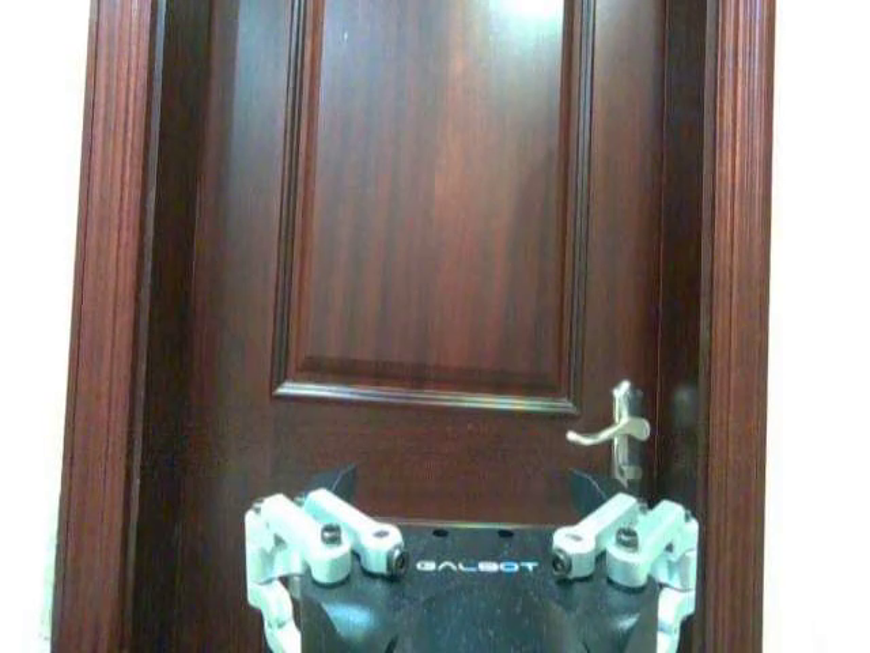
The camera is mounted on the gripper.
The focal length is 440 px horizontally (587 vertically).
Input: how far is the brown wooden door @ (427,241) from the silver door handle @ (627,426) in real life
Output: It's about 33.5 centimeters.
